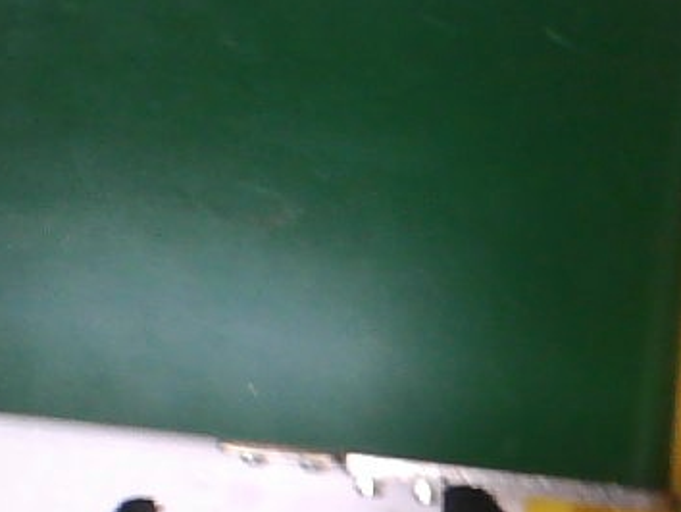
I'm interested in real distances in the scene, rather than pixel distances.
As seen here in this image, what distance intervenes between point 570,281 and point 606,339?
0.054ft

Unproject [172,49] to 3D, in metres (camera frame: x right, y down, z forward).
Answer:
(-0.046, -0.056, 0.260)

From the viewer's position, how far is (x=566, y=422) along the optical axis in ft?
0.759

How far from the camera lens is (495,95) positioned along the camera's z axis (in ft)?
0.817

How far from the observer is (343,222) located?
24.6 cm

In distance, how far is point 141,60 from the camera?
0.260m

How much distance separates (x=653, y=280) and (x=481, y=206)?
4.5cm

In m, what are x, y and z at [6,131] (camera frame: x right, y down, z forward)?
(-0.092, -0.034, 0.260)

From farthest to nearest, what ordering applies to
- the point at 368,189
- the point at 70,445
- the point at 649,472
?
the point at 70,445 → the point at 368,189 → the point at 649,472

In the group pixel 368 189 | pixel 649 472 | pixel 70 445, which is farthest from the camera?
pixel 70 445

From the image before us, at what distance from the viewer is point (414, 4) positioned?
256 millimetres

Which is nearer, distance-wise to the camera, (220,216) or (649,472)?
(649,472)

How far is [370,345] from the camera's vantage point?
0.239 m

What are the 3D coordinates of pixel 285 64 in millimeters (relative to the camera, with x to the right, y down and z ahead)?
(-15, -51, 256)

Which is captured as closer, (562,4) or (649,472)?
(649,472)

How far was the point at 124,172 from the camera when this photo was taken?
0.835ft

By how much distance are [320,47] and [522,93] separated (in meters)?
0.054

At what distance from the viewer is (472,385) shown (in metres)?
0.235

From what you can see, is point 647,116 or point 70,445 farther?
point 70,445

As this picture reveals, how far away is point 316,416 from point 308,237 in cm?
4.6

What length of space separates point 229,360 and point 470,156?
81 millimetres

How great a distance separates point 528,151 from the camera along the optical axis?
0.245 m

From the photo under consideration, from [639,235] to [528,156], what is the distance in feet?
0.110
